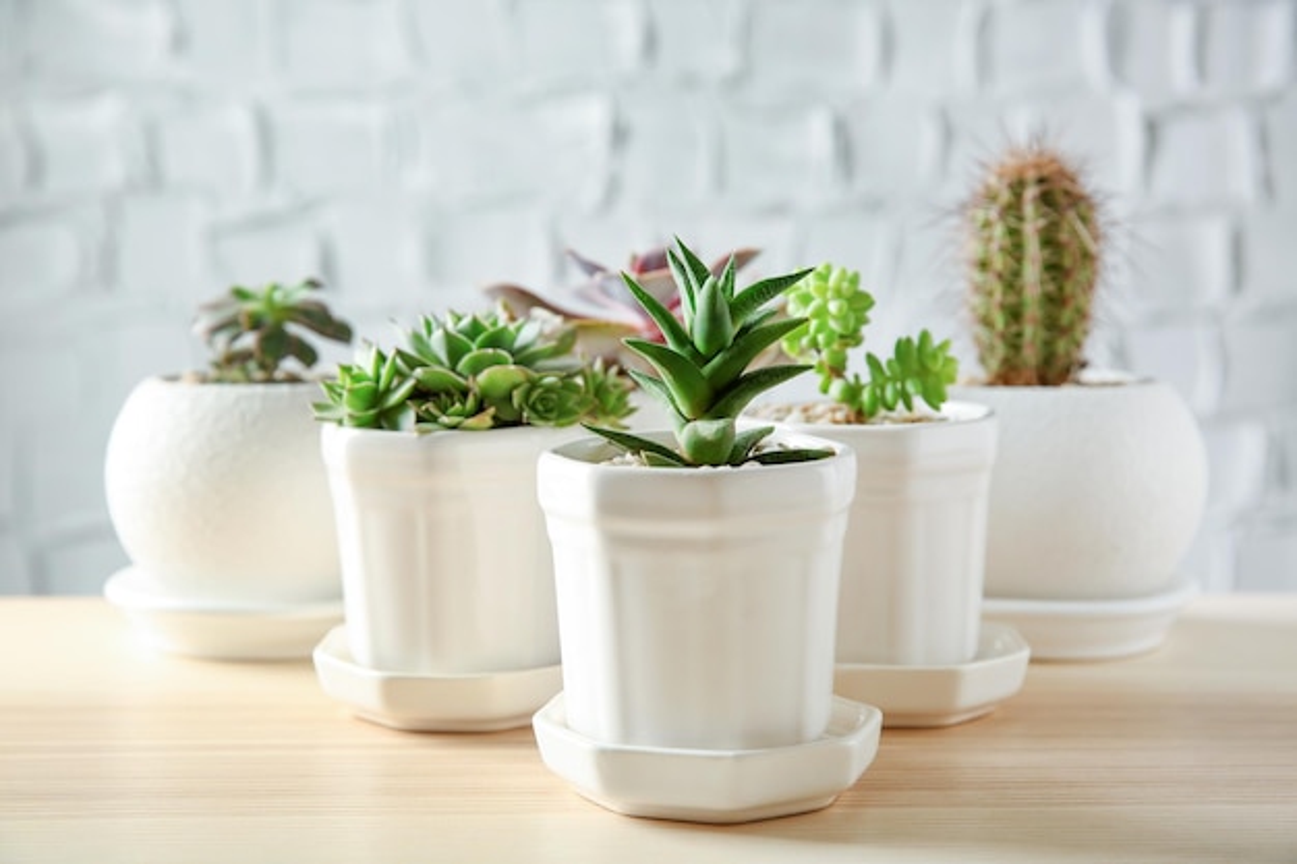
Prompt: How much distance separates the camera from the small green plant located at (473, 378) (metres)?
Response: About 0.835 m

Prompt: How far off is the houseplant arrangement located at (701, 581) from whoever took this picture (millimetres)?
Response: About 717 mm

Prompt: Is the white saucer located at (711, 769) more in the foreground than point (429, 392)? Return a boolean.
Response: True

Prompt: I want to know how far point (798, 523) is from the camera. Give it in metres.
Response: About 0.722 m

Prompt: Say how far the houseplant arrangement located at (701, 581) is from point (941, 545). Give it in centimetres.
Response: About 14.5 cm

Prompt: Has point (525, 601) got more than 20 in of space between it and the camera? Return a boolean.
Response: True

